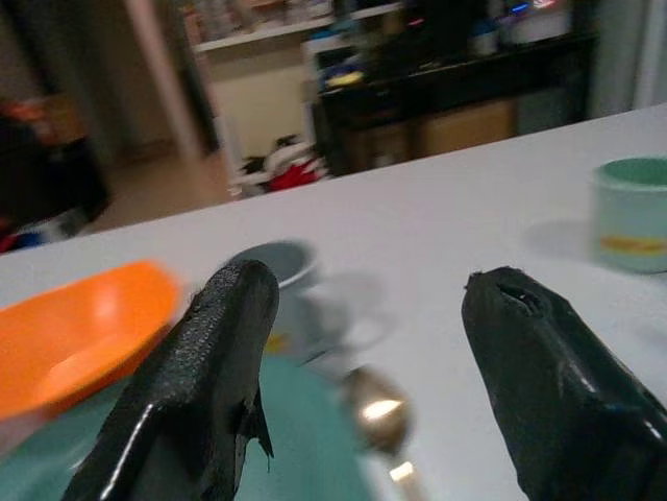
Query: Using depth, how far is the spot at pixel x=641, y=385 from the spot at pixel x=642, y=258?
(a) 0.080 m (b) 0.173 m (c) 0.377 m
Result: c
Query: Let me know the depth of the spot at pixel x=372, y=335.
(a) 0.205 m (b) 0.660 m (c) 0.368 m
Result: c
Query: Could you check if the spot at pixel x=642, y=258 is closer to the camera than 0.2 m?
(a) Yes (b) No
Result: b
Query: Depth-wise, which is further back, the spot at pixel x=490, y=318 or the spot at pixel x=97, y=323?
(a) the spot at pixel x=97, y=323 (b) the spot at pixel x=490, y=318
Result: a
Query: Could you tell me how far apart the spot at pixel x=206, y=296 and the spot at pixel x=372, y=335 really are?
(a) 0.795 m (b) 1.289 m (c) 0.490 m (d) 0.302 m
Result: d
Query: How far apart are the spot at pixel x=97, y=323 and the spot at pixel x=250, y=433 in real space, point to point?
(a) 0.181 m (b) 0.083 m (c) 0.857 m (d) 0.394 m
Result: d
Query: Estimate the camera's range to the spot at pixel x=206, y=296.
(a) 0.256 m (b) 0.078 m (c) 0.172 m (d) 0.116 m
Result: b
